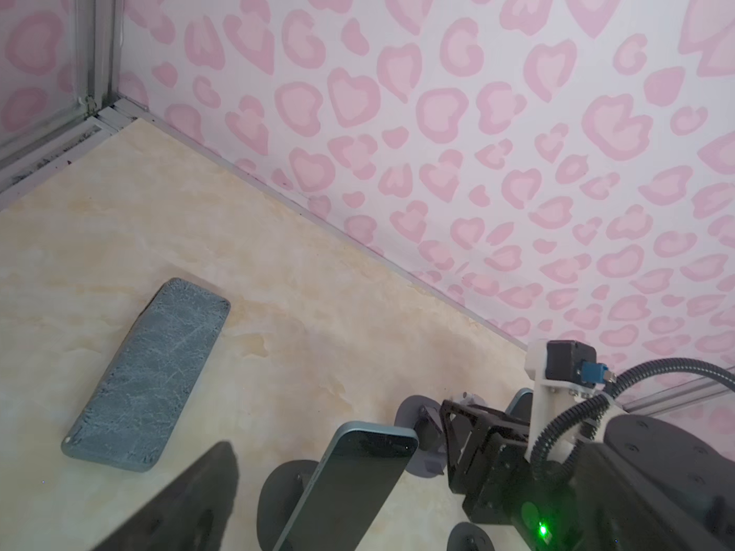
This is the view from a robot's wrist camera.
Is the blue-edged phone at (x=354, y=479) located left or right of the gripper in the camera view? left
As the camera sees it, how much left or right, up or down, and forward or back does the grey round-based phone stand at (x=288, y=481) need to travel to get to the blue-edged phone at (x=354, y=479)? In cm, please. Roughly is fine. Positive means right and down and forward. [8, -5, -9]
